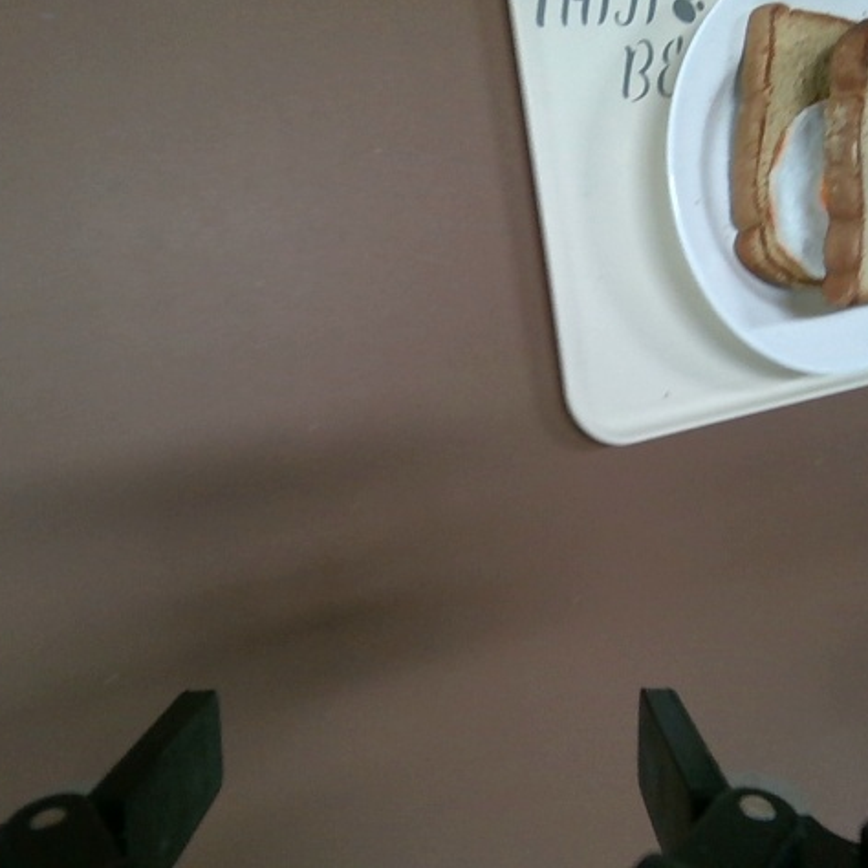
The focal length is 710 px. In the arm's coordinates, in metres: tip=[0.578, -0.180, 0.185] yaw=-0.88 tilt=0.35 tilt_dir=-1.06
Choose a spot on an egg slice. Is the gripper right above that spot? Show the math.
Egg slice: at (797, 167)
Going straight down, the gripper lands at: (323, 514)
Gap right in the picture ≈ 0.252 m
Gap up in the picture ≈ 0.169 m
Picture right, in the arm's axes = (cos(yaw), sin(yaw)) = (cos(-0.88), sin(-0.88)) = (0.637, -0.771)
Picture up, in the arm's axes = (-sin(yaw), cos(yaw)) = (0.771, 0.637)
Move = gap right × picture right + gap up × picture up = 0.252 × (0.637, -0.771) + 0.169 × (0.771, 0.637) = (0.291, -0.087) m
New position = tip + move = (0.578, -0.180) + (0.291, -0.087) = (0.869, -0.267) m
Length of the move = √(0.291² + (-0.087)²) = 0.304 m
Lined up (within 0.02 m)? 0.304 ≥ 0.02, so no
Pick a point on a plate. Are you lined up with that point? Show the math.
Plate: at (793, 328)
Going straight down, the gripper lands at: (323, 514)
Gap right in the picture ≈ 0.279 m
Gap up in the picture ≈ 0.083 m
Picture right, in the arm's axes = (cos(yaw), sin(yaw)) = (cos(-0.88), sin(-0.88)) = (0.637, -0.771)
Picture up, in the arm's axes = (-sin(yaw), cos(yaw)) = (0.771, 0.637)
Move = gap right × picture right + gap up × picture up = 0.279 × (0.637, -0.771) + 0.083 × (0.771, 0.637) = (0.242, -0.162) m
New position = tip + move = (0.578, -0.180) + (0.242, -0.162) = (0.820, -0.342) m
Length of the move = √(0.242² + (-0.162)²) = 0.291 m
Lined up (within 0.02 m)? 0.291 ≥ 0.02, so no
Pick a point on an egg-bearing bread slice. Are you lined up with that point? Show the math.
Egg-bearing bread slice: at (790, 43)
Going straight down, the gripper lands at: (323, 514)
Gap right in the picture ≈ 0.240 m
Gap up in the picture ≈ 0.227 m
Picture right, in the arm's axes = (cos(yaw), sin(yaw)) = (cos(-0.88), sin(-0.88)) = (0.637, -0.771)
Picture up, in the arm's axes = (-sin(yaw), cos(yaw)) = (0.771, 0.637)
Move = gap right × picture right + gap up × picture up = 0.240 × (0.637, -0.771) + 0.227 × (0.771, 0.637) = (0.328, -0.040) m
New position = tip + move = (0.578, -0.180) + (0.328, -0.040) = (0.906, -0.220) m
Length of the move = √(0.328² + (-0.040)²) = 0.330 m
Lined up (within 0.02 m)? 0.330 ≥ 0.02, so no
